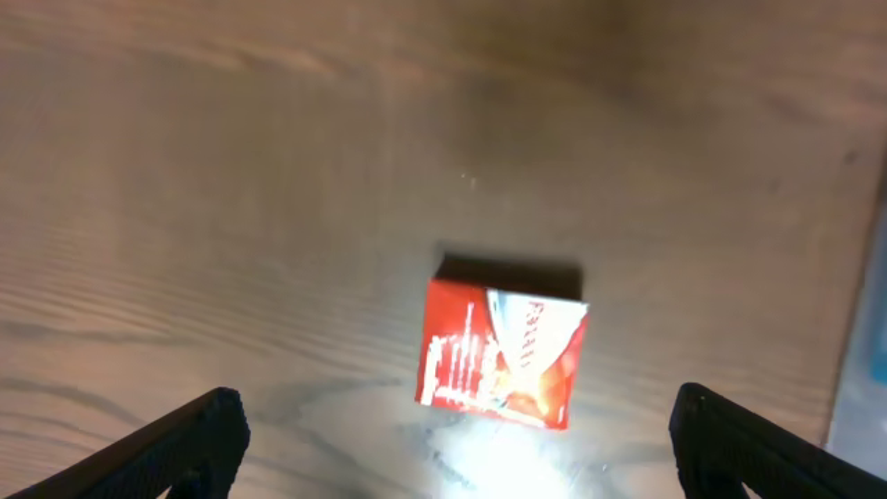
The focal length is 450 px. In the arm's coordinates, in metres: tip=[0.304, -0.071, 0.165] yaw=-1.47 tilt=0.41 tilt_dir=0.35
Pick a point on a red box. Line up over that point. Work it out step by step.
Red box: at (503, 337)
Going straight down, the gripper lands at: (473, 298)
Offset right in the picture ≈ 0.017 m
Offset up in the picture ≈ -0.021 m
Picture right, in the arm's axes = (cos(yaw), sin(yaw)) = (cos(-1.47), sin(-1.47)) = (0.101, -0.995)
Picture up, in the arm's axes = (-sin(yaw), cos(yaw)) = (0.995, 0.101)
Move = offset right · picture right + offset up · picture up = 0.017 · (0.101, -0.995) + (-0.021) · (0.995, 0.101) = (-0.019, -0.019) m
Target = tip + move = (0.304, -0.071) + (-0.019, -0.019) = (0.285, -0.090) m
Length of the move = √((-0.019)² + (-0.019)²) = 0.027 m
Lined up before the move (within 0.02 m)? 0.027 ≥ 0.02, so no
